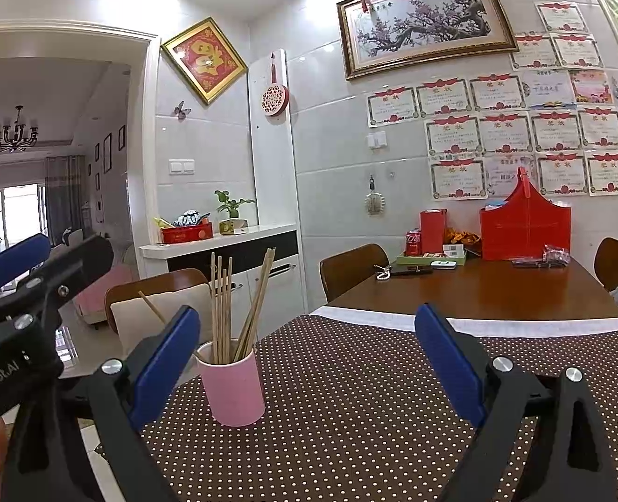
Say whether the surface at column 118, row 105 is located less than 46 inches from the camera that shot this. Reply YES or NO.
NO
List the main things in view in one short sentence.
There is a pink cup of wooden sticks, a covered table, chairs, a red box-like holder, a white cabinet, certificates and framed pictures.
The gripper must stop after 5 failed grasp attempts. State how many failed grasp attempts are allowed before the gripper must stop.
5 attempts
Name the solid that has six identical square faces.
A cube
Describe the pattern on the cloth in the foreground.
Small light dots on dark brown
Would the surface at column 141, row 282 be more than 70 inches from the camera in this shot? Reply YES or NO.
NO
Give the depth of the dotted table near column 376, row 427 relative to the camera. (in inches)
12.8 inches
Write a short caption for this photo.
Gripper over a dining table
